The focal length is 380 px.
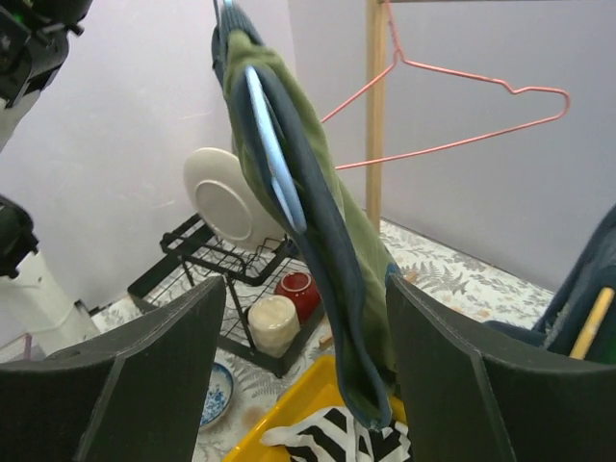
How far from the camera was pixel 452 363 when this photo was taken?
0.081 meters

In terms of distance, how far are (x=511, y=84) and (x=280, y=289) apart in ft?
1.876

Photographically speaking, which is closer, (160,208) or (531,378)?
(531,378)

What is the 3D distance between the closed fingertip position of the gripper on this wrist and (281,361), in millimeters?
532

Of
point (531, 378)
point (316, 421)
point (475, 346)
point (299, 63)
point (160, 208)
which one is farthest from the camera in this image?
point (299, 63)

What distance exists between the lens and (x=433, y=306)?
0.108m

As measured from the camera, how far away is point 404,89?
2.780 feet

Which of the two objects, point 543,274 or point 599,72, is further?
point 543,274

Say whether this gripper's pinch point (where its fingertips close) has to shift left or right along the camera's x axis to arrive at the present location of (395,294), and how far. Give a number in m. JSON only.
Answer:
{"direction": "right", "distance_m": 0.032}

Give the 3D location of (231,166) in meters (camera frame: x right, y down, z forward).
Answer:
(-0.109, -0.096, 0.534)

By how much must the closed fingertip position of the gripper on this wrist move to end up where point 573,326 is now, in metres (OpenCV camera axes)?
(0.188, 0.045, 0.115)

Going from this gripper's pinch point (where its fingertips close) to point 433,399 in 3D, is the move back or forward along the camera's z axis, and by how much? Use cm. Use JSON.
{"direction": "back", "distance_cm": 5.7}

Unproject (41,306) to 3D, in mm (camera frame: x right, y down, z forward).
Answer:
(-355, 95, 498)

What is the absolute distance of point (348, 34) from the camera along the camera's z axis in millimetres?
880

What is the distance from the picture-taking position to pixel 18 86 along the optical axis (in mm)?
319

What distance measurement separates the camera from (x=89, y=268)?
34.70 inches

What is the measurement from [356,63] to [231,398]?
2.558ft

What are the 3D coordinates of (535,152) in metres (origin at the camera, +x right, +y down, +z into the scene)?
(0.427, -0.156, 0.704)

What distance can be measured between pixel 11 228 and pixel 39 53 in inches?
9.54

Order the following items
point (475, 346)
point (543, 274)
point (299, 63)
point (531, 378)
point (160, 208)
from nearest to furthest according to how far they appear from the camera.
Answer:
point (531, 378), point (475, 346), point (543, 274), point (160, 208), point (299, 63)

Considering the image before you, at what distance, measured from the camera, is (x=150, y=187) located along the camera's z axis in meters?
0.902

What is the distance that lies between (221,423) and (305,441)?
163 millimetres

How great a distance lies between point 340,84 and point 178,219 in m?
0.548

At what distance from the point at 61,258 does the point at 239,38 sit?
2.854 feet

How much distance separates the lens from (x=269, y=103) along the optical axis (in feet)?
0.470

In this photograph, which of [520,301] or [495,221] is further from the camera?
[495,221]

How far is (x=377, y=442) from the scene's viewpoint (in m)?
0.529
